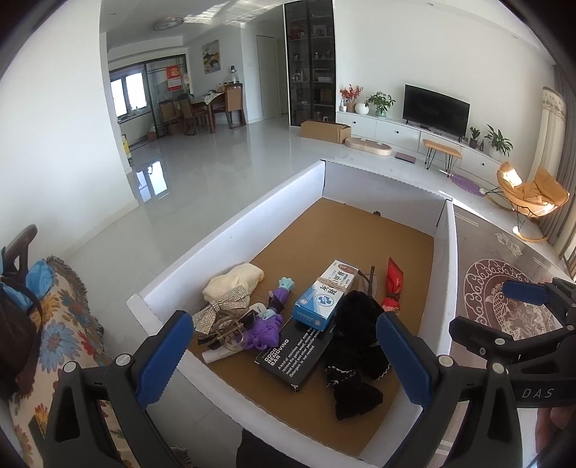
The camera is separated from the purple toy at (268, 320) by 25.2 centimeters.
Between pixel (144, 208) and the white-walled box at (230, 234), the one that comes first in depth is the white-walled box at (230, 234).
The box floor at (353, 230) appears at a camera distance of 43.0 centimeters.
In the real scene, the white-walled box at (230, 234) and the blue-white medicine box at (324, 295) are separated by 15.4 centimeters, point to point.
